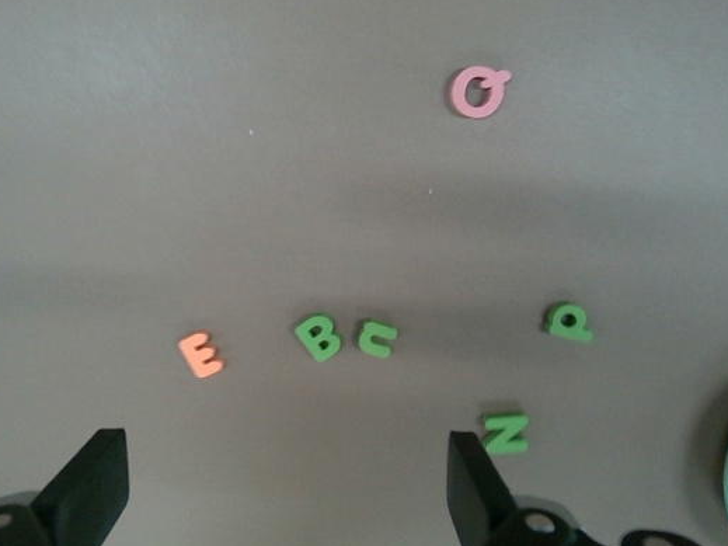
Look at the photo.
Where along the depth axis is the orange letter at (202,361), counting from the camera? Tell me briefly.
Depth: 39.1 cm.
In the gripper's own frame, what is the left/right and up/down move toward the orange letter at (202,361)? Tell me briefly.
The gripper should go 7.6 cm left and 3.4 cm down.
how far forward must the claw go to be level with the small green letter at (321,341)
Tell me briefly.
I'd say 22.9 cm.
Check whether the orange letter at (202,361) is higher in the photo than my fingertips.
Yes.
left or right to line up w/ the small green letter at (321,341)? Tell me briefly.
Right!
